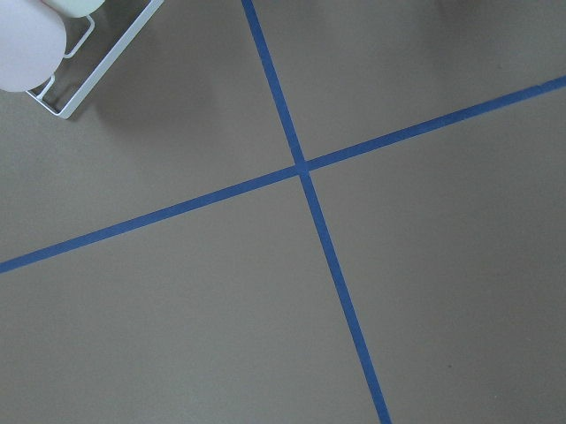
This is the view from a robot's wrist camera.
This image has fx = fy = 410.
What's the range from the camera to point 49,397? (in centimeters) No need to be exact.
40 cm
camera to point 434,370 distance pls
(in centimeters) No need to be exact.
38 cm
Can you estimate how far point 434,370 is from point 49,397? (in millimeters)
371 mm
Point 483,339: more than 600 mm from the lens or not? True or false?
false
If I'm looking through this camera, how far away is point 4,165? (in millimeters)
404 mm
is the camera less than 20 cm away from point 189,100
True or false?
false
